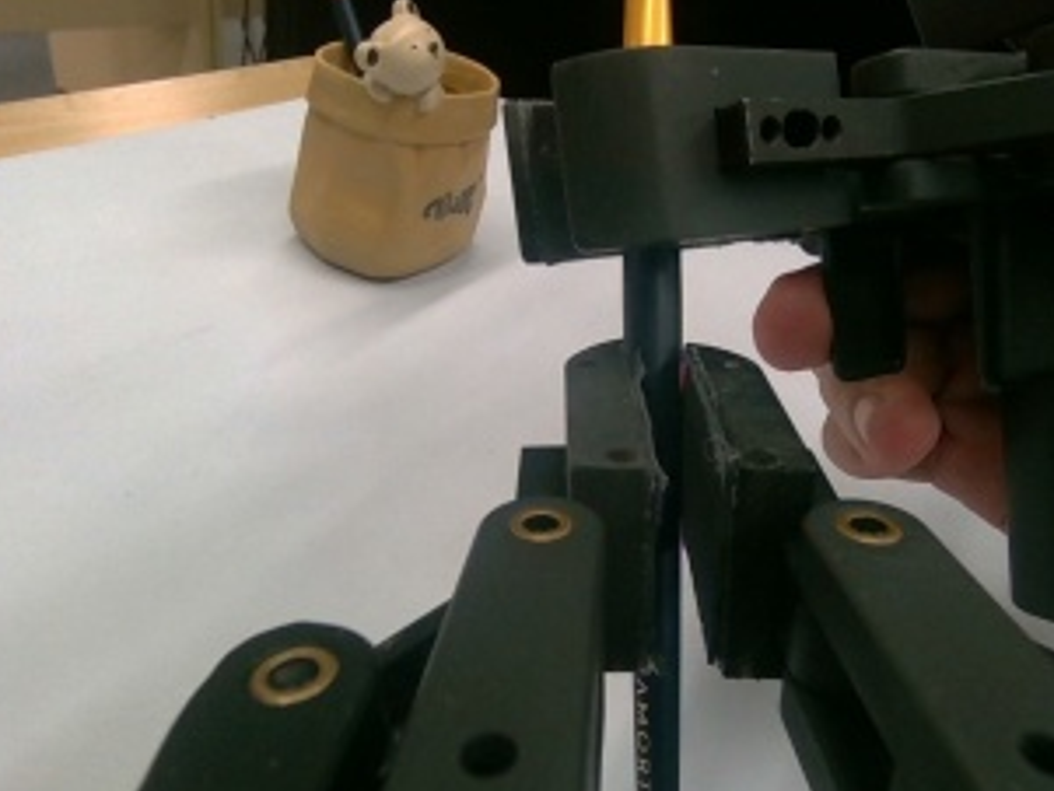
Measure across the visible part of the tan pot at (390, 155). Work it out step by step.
True size ≈ 7.1 cm
Opposite edges: (306, 125), (485, 154)
Size in the image = sqrt((485 - 306)^2 + (154 - 125)^2) = 181 px
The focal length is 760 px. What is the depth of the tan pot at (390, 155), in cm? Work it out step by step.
Distance = focal length * true size / size in the image = 760 * 7.1 / 181 = 29.8 cm
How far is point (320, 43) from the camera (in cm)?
136.5
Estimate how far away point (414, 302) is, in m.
0.314
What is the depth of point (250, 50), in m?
1.683
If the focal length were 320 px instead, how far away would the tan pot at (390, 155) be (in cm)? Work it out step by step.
Distance = focal length * true size / size in the image = 320 * 7.1 / 181 = 12.6 cm
